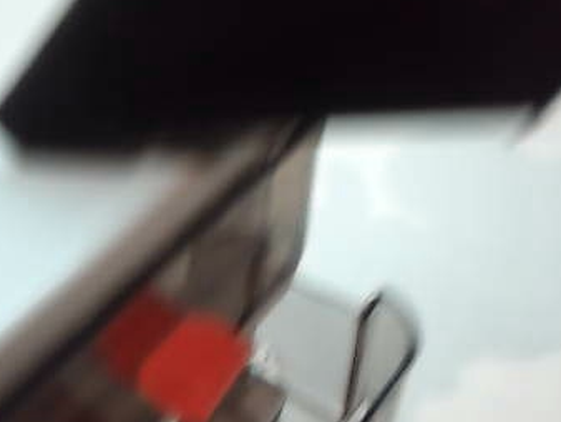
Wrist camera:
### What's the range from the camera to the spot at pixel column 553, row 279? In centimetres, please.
About 32.9 cm from the camera.

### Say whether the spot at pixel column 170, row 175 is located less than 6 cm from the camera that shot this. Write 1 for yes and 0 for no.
0

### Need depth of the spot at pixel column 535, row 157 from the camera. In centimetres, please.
Roughly 39.5 cm from the viewpoint.

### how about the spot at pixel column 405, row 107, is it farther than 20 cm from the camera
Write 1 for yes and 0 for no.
0

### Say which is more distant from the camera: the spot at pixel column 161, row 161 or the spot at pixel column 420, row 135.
The spot at pixel column 420, row 135.

